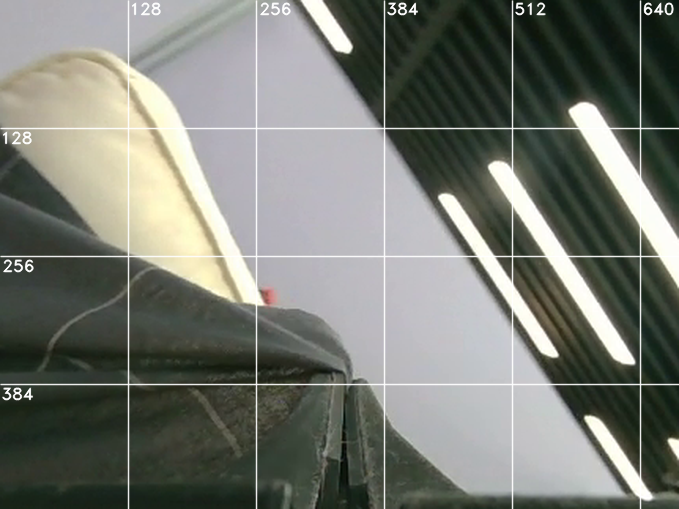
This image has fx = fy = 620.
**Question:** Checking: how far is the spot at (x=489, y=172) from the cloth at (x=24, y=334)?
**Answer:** Roughly 286.6 cm

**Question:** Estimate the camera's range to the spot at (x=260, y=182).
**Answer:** Roughly 90.1 cm

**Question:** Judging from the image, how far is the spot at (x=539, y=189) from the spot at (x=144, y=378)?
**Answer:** Roughly 265.4 cm

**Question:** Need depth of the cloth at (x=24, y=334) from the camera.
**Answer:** Roughly 16.3 cm

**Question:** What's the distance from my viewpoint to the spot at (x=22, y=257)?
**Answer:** Roughly 17.9 cm

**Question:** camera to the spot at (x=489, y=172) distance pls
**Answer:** Roughly 289.2 cm

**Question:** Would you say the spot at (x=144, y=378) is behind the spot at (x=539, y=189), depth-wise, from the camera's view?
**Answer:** No

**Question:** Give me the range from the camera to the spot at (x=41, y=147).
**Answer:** Roughly 20.6 cm

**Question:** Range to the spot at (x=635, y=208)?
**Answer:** Roughly 217.3 cm

